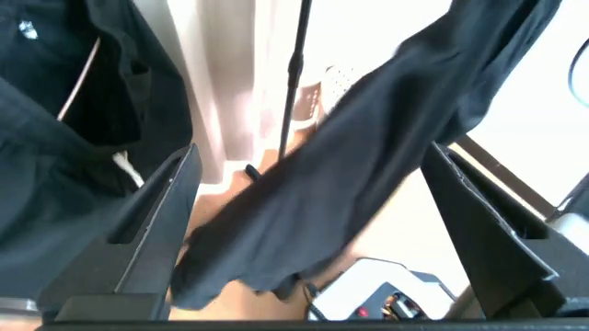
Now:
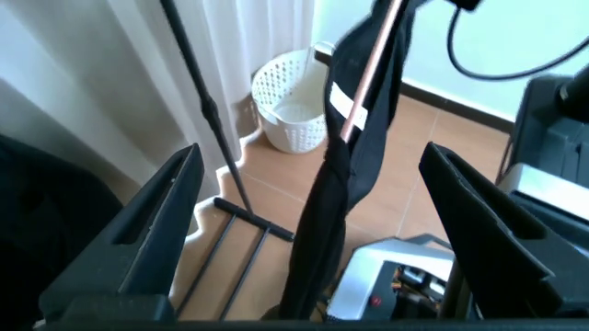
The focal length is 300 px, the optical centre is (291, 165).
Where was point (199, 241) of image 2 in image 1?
[220, 196]
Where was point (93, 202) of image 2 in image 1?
[172, 99]
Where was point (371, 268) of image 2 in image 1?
[369, 282]
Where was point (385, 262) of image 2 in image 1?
[385, 283]
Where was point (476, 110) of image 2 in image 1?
[525, 185]
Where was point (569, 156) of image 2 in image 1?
out of view
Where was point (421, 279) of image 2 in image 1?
[411, 315]
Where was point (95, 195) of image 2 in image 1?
[176, 94]
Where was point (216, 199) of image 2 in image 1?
[248, 166]
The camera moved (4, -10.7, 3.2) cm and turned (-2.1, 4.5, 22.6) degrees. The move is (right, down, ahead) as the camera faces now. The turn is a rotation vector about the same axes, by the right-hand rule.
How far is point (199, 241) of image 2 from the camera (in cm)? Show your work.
Same point in image 1: (220, 196)
Lens distortion: small
With the camera's turn undone = (220, 196) rotated by (2.1, -4.5, -22.6) degrees = (211, 216)
Disparity in y = 216 − 241 = -25 px
Pixels from centre = 216 − 165 = 51 px
Depth = (focal length × move down − pixels from centre × move ahead) / disparity = (300 × (-10.7) − 51 × 3.2) / (-25) = (-3210 − 163.2) / (-25) = -3373.2 / (-25) = 134.9 cm
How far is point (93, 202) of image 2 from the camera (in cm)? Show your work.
Same point in image 1: (172, 99)
Lens distortion: small
With the camera's turn undone = (172, 99) rotated by (2.1, -4.5, -22.6) degrees = (124, 143)
Disparity in y = 143 − 202 = -59 px
Pixels from centre = 143 − 165 = -22 px
Depth = (focal length × move down − pixels from centre × move ahead) / disparity = (300 × (-10.7) − (-22) × 3.2) / (-59) = (-3210 − (-70.4)) / (-59) = -3139.6 / (-59) = 53.2 cm
